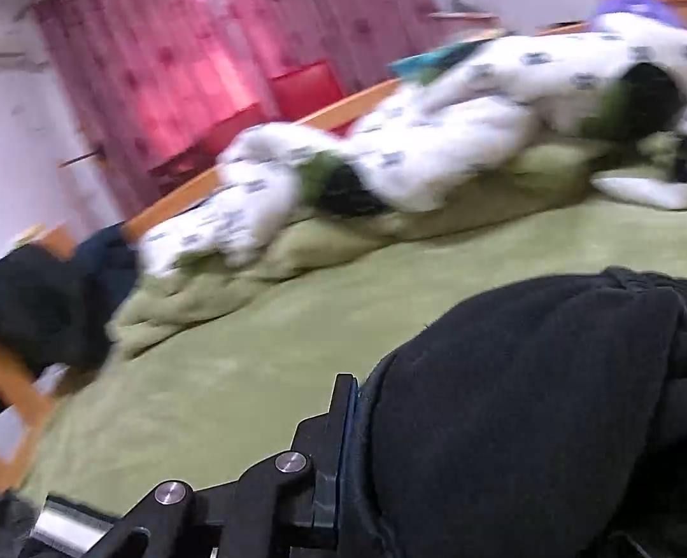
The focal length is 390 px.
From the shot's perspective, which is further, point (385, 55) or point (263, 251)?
point (385, 55)

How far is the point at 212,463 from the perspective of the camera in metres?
0.45

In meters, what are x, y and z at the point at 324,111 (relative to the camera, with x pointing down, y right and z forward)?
(-0.439, -0.056, 0.963)

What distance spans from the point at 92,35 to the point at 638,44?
2.85m

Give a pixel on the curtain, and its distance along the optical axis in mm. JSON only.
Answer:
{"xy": [219, 43], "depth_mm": 1981}

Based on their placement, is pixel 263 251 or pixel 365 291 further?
pixel 263 251

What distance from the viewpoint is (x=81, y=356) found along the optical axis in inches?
34.29

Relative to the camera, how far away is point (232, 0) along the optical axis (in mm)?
1865

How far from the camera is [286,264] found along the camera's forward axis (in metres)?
0.77

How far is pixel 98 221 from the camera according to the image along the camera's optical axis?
7.578 ft

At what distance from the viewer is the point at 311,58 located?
2081 mm

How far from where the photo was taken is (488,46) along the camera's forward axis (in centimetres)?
51.8

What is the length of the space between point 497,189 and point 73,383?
1.18m

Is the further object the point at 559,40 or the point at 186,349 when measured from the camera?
the point at 186,349

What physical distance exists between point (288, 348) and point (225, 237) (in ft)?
1.01

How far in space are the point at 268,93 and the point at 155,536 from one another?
95.39 inches

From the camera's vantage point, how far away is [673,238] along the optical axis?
0.38 meters

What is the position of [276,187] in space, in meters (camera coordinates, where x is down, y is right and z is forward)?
(-0.181, -0.134, 0.757)
